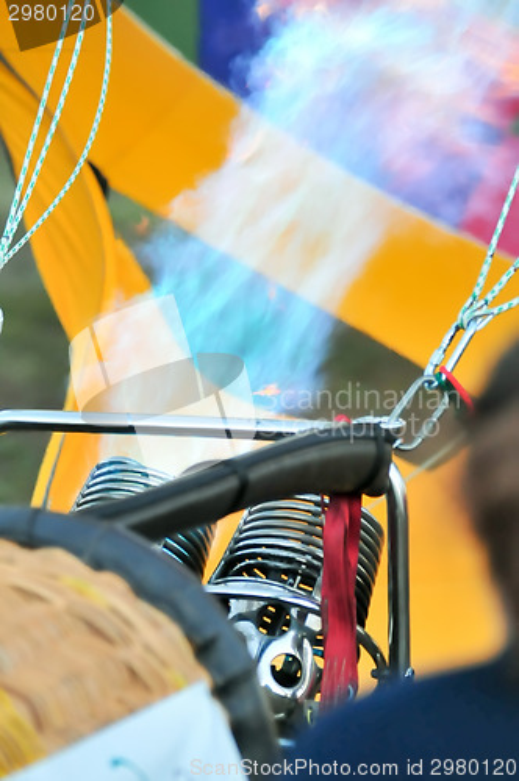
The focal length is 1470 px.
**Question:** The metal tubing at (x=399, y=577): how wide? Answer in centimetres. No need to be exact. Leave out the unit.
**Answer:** 3

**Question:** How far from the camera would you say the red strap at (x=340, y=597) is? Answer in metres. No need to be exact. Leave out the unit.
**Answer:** 2.09

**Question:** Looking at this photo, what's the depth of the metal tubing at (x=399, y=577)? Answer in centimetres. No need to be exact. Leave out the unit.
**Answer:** 233

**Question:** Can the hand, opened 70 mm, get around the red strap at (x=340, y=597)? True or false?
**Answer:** True

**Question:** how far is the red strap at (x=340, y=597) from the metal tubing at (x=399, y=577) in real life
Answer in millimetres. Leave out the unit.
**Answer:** 267

